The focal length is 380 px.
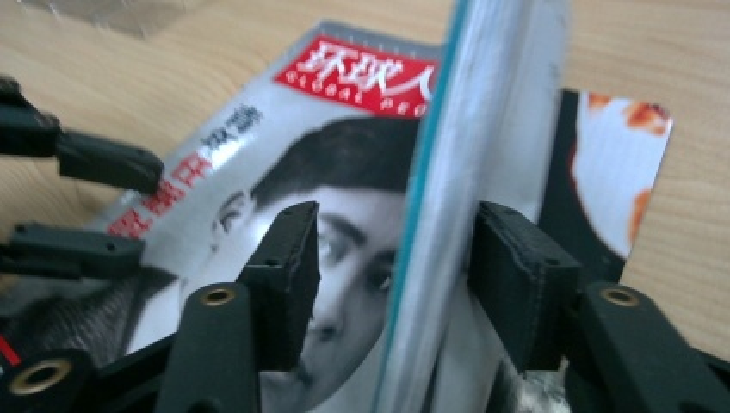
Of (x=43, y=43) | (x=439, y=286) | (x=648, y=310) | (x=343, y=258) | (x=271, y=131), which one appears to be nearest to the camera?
(x=648, y=310)

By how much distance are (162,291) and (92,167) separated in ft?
0.221

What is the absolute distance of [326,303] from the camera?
5.22 inches

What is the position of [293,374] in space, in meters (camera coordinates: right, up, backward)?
(-0.023, -0.054, -0.120)

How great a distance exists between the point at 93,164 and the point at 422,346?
16.2cm

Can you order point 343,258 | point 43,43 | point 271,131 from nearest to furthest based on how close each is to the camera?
point 343,258
point 271,131
point 43,43

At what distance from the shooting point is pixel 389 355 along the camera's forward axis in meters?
0.087

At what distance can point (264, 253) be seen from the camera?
7.6cm

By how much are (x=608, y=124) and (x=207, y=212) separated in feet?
0.611

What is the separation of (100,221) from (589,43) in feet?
0.887

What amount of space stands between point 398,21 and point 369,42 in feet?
0.130

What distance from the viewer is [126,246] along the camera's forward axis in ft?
0.467

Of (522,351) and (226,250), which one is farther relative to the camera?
(226,250)

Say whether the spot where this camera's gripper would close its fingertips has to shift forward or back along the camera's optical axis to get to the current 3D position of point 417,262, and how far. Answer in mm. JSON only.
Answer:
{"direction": "back", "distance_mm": 26}

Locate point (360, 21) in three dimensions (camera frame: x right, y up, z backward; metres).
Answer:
(-0.003, 0.129, -0.260)

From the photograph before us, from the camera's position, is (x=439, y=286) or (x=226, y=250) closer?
(x=439, y=286)

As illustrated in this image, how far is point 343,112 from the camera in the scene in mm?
195

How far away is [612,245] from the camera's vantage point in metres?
0.136

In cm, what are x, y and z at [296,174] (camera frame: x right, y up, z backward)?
(-3.1, 1.5, -17.3)

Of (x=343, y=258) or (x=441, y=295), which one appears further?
(x=343, y=258)

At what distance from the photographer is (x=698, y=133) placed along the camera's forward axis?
15.9 centimetres

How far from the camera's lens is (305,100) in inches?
8.07

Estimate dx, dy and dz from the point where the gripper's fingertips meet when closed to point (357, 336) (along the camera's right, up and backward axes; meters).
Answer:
(-0.011, -0.037, -0.011)

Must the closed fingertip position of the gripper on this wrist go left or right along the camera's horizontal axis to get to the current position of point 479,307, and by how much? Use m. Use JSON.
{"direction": "right", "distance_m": 0.021}

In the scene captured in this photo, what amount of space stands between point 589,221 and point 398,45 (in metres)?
0.145

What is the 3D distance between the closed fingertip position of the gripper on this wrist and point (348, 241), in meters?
0.037

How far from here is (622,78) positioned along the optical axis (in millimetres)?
186
